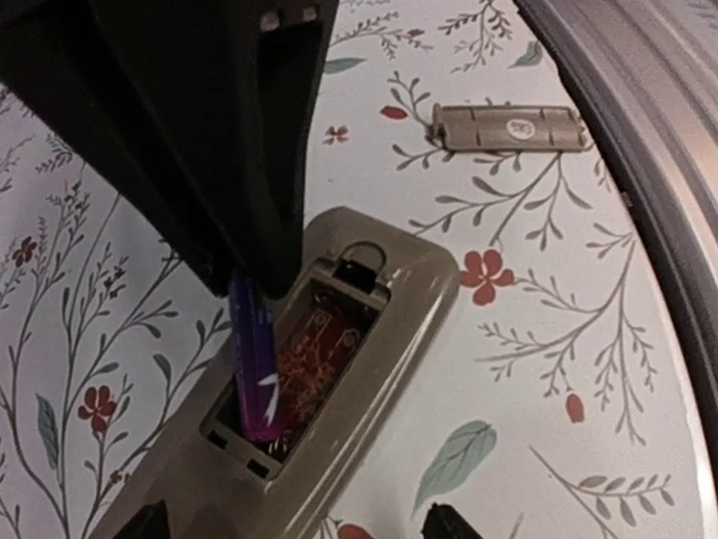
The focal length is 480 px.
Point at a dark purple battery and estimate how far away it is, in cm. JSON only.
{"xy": [250, 316], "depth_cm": 11.1}
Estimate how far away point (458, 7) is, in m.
0.212
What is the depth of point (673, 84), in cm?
16.3
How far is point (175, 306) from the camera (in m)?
0.159
